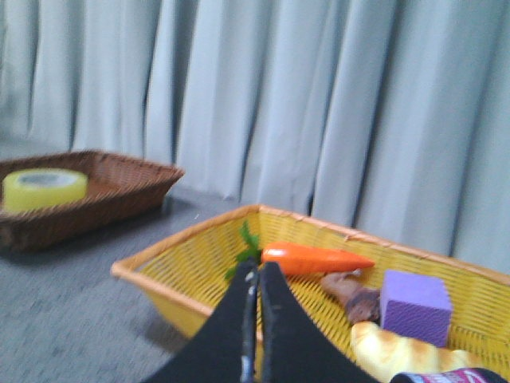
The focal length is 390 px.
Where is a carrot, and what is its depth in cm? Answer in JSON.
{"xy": [315, 258], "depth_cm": 49.1}
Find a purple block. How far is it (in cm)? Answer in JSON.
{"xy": [414, 305], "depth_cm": 37.4}
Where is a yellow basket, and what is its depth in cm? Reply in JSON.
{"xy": [192, 264], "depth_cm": 45.1}
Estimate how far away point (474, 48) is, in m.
0.572
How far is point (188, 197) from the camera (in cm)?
80.0
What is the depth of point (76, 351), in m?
0.345
